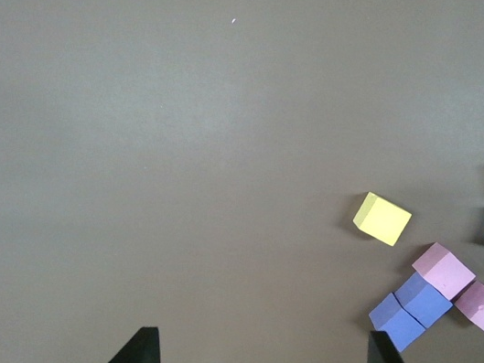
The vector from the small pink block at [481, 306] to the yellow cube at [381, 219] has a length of twenty-three centimetres.
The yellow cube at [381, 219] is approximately eight centimetres in width.
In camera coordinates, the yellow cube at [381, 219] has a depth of fifty-six centimetres.
